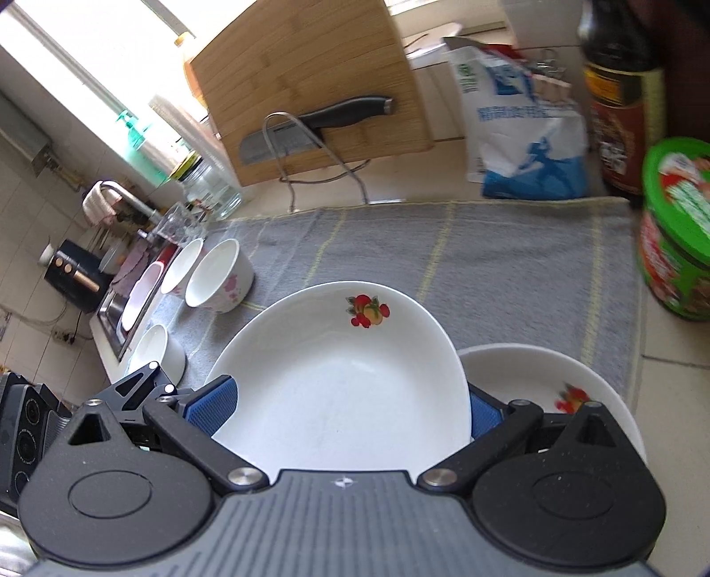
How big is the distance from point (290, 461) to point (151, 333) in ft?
1.283

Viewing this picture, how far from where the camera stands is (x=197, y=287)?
448 millimetres

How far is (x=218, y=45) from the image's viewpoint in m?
0.351

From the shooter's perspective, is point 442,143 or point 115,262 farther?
point 115,262

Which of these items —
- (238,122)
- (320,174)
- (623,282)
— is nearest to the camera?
(623,282)

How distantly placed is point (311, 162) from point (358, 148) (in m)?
0.082

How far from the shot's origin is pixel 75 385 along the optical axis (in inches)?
60.07

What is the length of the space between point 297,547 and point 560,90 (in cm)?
31.6

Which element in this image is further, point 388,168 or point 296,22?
point 388,168

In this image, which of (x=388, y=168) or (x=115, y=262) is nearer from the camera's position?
(x=388, y=168)

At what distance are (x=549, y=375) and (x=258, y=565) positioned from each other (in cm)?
18.0

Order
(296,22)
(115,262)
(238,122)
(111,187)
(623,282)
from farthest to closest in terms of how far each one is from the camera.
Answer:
(115,262), (111,187), (238,122), (296,22), (623,282)

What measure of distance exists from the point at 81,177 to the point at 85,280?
581 millimetres

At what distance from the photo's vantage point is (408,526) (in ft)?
0.145

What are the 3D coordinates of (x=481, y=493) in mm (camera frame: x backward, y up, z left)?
(-49, -35, -25)

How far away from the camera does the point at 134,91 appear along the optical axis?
0.734 m

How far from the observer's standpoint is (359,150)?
348mm

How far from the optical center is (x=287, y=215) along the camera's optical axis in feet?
1.601

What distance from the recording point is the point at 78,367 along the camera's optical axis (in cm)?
154.2

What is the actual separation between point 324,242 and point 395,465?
0.307 metres

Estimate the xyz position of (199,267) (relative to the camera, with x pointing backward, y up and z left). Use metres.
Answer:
(-0.459, 0.046, 0.211)

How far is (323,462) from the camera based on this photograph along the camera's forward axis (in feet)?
0.502

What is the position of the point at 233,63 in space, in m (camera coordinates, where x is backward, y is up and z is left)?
(-0.361, 0.327, 0.151)
